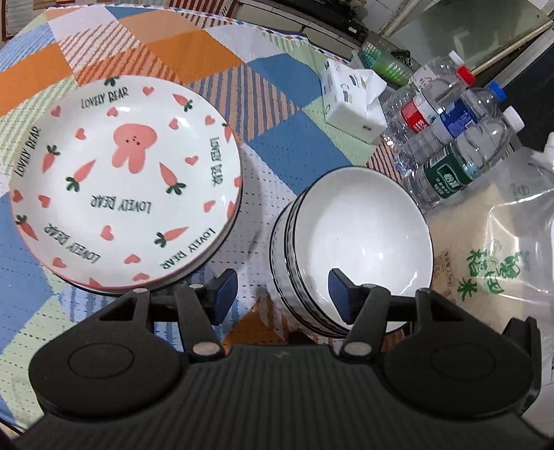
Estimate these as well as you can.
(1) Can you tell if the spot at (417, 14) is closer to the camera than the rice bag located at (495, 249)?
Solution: No
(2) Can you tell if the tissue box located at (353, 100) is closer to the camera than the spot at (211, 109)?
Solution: No
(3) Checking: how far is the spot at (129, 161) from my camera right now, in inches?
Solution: 7.7
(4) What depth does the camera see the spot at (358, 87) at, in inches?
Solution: 14.2
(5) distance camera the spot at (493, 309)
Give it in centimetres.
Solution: 19.6
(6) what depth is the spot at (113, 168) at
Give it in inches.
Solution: 7.3
